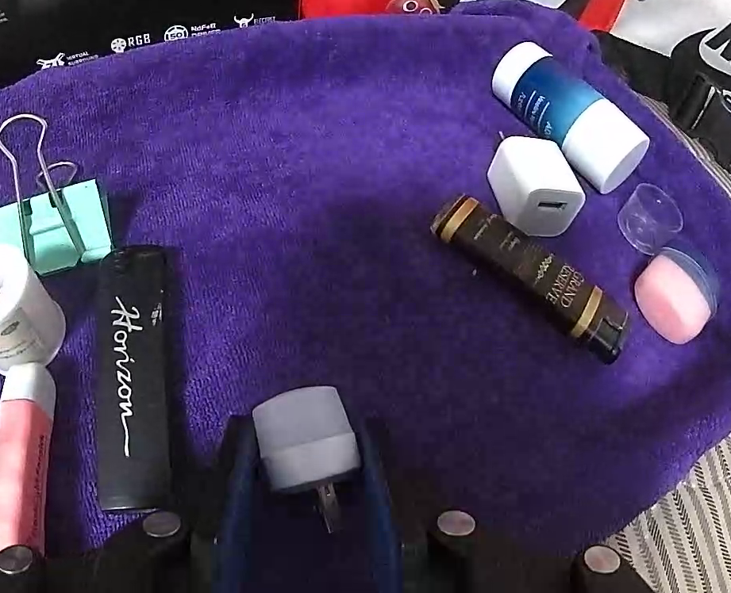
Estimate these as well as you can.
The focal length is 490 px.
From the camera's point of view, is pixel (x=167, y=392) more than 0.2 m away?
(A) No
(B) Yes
A
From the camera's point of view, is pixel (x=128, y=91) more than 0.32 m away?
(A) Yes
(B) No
B
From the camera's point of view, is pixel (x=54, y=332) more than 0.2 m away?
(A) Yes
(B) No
B
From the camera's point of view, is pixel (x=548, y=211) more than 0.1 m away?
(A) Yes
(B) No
A
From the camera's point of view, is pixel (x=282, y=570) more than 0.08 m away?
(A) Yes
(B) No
A
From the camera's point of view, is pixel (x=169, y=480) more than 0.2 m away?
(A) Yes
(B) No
B
